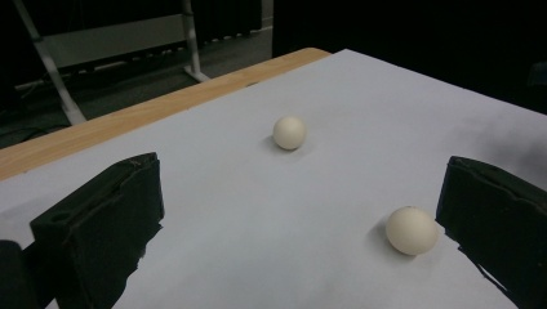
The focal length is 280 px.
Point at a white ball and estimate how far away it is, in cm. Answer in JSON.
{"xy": [410, 227], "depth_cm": 22.3}
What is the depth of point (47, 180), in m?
0.290
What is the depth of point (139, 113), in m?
0.433
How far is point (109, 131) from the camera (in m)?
0.394
